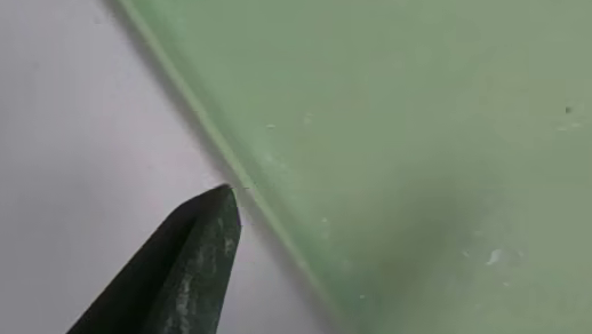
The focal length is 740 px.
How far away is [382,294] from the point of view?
212mm

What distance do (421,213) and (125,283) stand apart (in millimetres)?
127

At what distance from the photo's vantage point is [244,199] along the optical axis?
22.2 centimetres

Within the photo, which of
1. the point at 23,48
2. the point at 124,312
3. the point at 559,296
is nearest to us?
the point at 124,312

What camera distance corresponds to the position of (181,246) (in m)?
0.106

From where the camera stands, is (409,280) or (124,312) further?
(409,280)

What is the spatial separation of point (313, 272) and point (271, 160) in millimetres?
34

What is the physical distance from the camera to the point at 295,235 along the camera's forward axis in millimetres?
217

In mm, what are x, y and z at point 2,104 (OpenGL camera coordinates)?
(-81, 17, -234)

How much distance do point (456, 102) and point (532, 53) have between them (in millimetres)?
26

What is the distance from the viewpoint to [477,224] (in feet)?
0.685

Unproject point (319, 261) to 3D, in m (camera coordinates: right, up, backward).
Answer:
(0.007, -0.027, -0.216)

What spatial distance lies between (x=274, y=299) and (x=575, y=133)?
0.329 feet

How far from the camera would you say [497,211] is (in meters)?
0.208

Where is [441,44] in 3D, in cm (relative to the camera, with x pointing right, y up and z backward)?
(4.2, 3.5, -21.2)

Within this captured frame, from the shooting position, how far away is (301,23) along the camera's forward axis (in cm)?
21.9

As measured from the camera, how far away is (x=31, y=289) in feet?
0.759

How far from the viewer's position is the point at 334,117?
0.710 ft

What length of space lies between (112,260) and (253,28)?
0.078 m

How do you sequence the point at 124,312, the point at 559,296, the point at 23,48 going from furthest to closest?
the point at 23,48
the point at 559,296
the point at 124,312

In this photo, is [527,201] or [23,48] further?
[23,48]

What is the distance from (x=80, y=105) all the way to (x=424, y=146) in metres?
0.099
